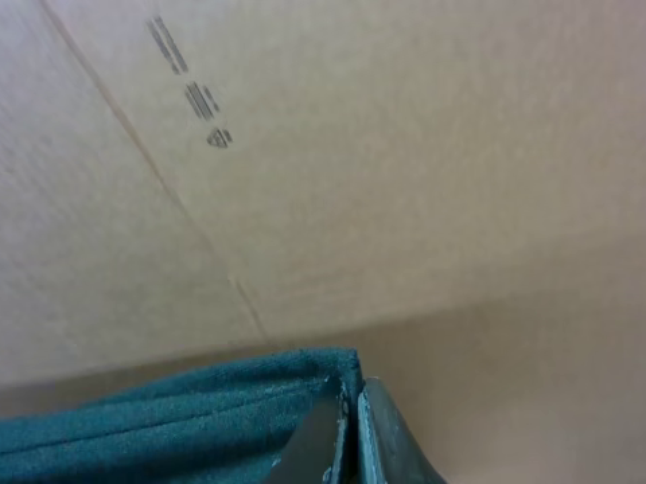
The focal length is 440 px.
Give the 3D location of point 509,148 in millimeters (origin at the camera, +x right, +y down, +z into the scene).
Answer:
(117, -59, 265)

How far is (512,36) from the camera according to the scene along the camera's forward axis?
232 mm

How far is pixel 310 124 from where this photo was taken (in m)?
0.27

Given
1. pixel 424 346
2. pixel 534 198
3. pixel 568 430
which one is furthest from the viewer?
pixel 568 430

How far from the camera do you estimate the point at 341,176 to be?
0.28 metres

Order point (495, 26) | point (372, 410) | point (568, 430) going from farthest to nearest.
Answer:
point (568, 430), point (495, 26), point (372, 410)

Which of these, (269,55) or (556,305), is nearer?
(269,55)

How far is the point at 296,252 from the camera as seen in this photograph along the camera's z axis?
0.32 metres

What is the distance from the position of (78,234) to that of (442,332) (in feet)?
0.95

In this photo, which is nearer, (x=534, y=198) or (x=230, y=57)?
(x=230, y=57)

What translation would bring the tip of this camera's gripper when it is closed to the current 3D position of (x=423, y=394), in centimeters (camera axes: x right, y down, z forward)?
(9.0, 11.2, 31.8)

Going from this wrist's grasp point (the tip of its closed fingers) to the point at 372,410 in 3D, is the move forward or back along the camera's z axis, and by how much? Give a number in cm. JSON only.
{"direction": "back", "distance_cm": 2.1}

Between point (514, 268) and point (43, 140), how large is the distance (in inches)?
13.00

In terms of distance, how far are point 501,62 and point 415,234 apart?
0.12 m

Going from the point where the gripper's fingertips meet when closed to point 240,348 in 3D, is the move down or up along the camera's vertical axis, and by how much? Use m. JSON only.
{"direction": "down", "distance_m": 0.058}

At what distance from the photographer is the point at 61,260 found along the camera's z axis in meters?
0.34

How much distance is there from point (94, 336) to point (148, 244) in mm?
120

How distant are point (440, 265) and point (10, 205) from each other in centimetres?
30.4

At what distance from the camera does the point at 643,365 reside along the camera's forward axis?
372 millimetres

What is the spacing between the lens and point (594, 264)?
310mm

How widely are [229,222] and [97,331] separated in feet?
0.55

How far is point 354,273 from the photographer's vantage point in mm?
329

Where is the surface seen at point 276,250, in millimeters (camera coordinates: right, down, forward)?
(-33, 6, 321)

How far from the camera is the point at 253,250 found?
1.055 feet

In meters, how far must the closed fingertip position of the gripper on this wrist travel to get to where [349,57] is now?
0.20

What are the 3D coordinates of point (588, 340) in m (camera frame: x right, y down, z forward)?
(0.228, 0.085, 0.358)

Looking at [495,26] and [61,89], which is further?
[61,89]
